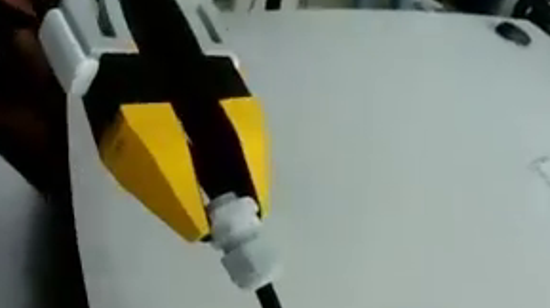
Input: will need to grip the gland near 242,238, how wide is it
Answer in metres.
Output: 0.016 metres
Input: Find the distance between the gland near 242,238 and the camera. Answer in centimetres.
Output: 12.4 centimetres
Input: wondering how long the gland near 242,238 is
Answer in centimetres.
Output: 3.2 centimetres
